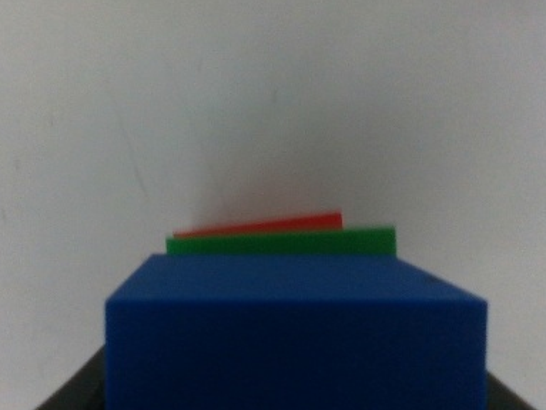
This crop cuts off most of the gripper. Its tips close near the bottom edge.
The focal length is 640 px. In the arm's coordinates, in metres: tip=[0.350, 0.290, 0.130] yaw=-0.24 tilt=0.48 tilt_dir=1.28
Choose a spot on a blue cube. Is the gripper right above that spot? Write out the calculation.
Blue cube: at (294, 369)
Spot straight below the gripper: (271, 403)
Gap right in the image: about 0.002 m
Gap up in the image: about 0.008 m
Image right, in the arm's axes = (cos(yaw), sin(yaw)) = (cos(-0.24), sin(-0.24)) = (0.971, -0.238)
Image up, in the arm's axes = (-sin(yaw), cos(yaw)) = (0.238, 0.971)
Move = gap right * image right + gap up * image up = 0.002 * (0.971, -0.238) + 0.008 * (0.238, 0.971) = (0.004, 0.007) m
Goal = tip + move = (0.350, 0.290) + (0.004, 0.007) = (0.354, 0.297) m
Distance to move = sqrt(0.004^2 + 0.007^2) = 0.008 m
Lined up (within 0.02 m)? 0.008 < 0.02, so yes
